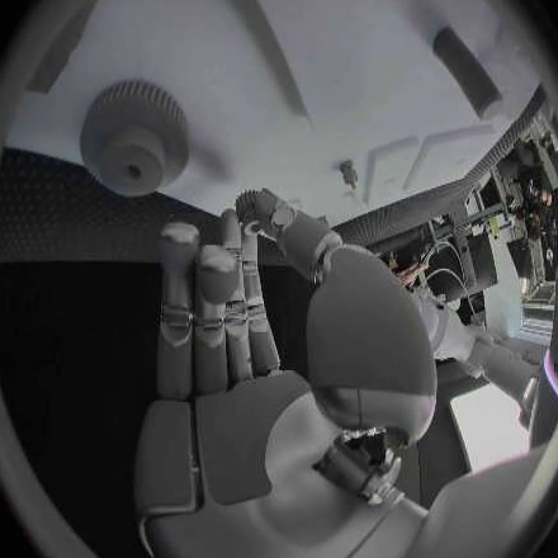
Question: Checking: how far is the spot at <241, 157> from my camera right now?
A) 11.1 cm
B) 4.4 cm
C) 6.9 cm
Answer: A

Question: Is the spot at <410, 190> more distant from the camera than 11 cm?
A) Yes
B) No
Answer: A

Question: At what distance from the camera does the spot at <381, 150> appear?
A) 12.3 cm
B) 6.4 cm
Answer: A

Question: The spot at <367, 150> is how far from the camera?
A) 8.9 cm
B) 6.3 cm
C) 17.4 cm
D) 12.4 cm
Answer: D

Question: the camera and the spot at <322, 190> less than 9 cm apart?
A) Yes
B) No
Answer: B

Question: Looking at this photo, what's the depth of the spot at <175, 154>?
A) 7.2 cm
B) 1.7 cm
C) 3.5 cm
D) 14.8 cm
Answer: A

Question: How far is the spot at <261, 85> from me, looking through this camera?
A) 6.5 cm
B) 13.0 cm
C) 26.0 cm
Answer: A

